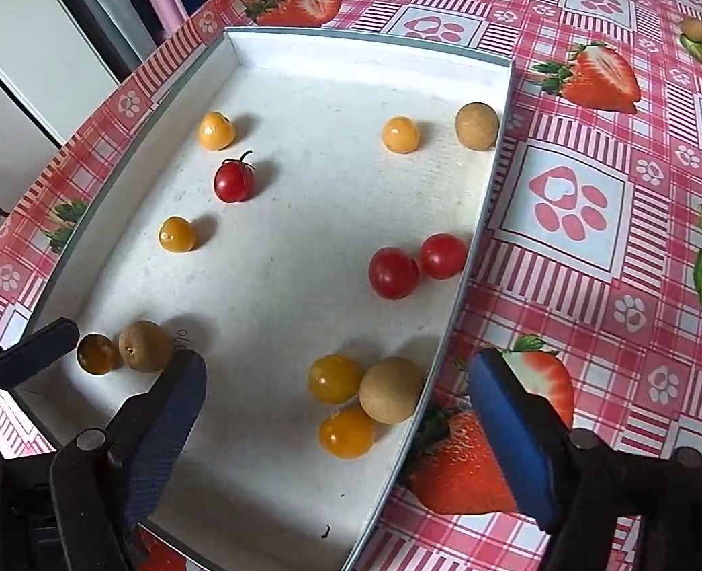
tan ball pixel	(391, 390)
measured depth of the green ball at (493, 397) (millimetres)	Not in this picture.
